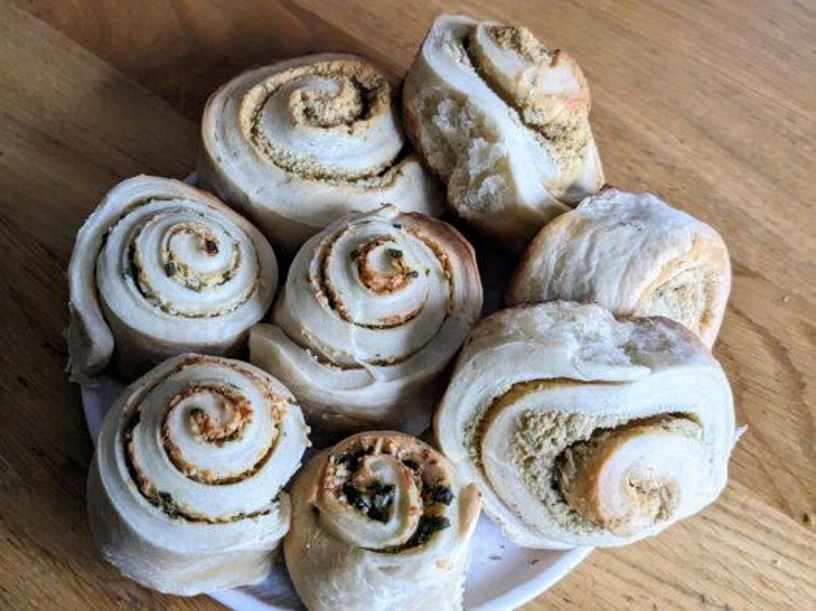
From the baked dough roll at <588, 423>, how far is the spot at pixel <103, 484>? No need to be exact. Around 147 mm.
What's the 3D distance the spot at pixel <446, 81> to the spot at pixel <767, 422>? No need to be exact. Around 172 mm.
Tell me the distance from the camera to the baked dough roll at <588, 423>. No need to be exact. Around 457 mm.
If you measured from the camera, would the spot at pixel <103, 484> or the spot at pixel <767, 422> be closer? The spot at pixel <103, 484>.
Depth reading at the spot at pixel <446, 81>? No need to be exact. Around 518 mm.
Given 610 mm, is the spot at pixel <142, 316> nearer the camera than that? Yes.
